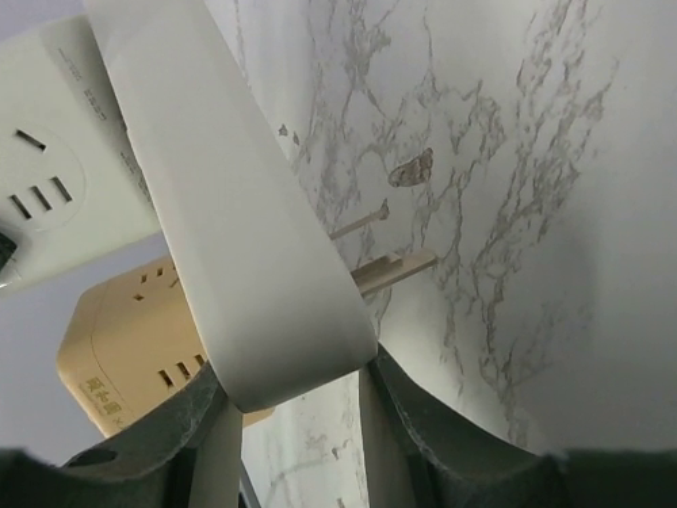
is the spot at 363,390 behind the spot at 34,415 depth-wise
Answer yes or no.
No
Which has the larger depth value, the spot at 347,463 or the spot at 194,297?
The spot at 347,463
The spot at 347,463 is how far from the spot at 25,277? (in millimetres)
154 mm
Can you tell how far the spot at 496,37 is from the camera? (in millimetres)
119 mm
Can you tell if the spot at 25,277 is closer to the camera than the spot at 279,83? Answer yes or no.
Yes
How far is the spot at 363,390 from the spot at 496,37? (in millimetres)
90 mm
